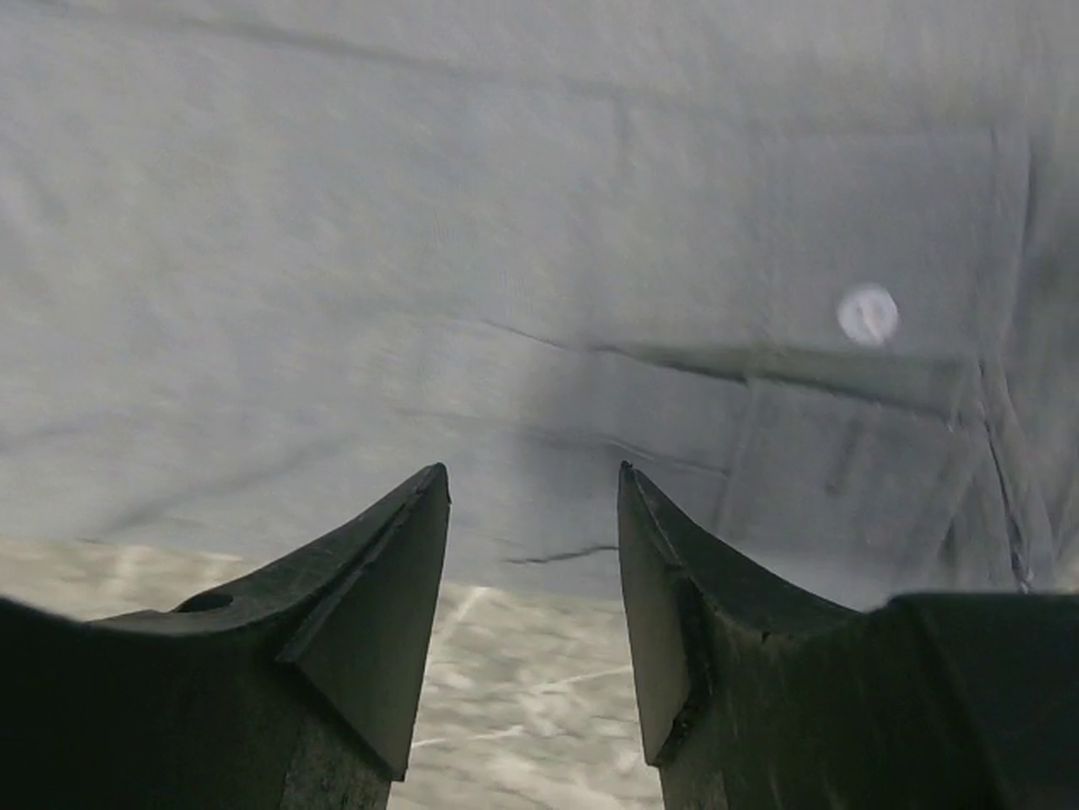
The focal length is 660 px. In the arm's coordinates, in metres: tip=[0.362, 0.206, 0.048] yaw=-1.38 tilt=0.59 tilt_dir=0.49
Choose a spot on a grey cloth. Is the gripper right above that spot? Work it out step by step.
Grey cloth: pixel (327, 248)
Where the gripper would land: (559, 429)
Offset right in the picture: about -0.063 m
Offset up in the picture: about 0.048 m
Picture right, in the arm's axes = (cos(yaw), sin(yaw)) = (cos(-1.38), sin(-1.38)) = (0.190, -0.982)
Picture up, in the arm's axes = (-sin(yaw), cos(yaw)) = (0.982, 0.190)
Move = offset right * picture right + offset up * picture up = -0.063 * (0.190, -0.982) + 0.048 * (0.982, 0.190) = (0.035, 0.071) m
Goal = tip + move = (0.362, 0.206) + (0.035, 0.071) = (0.397, 0.277) m
Length of the move = sqrt(0.035^2 + 0.071^2) = 0.079 m
Lined up (within 0.02 m)? 0.079 >= 0.02, so no
